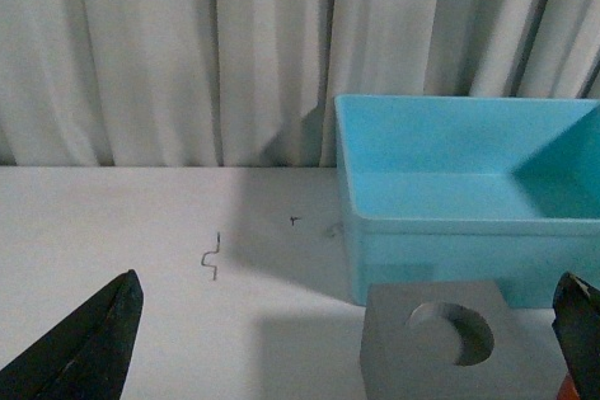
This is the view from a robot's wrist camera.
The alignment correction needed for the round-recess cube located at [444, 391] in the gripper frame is 7.1 centimeters right and 16.1 centimeters down.
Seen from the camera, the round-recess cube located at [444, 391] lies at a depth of 26.2 centimeters.
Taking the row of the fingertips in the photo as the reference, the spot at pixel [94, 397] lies below it.
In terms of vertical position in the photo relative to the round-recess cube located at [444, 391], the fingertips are further up.
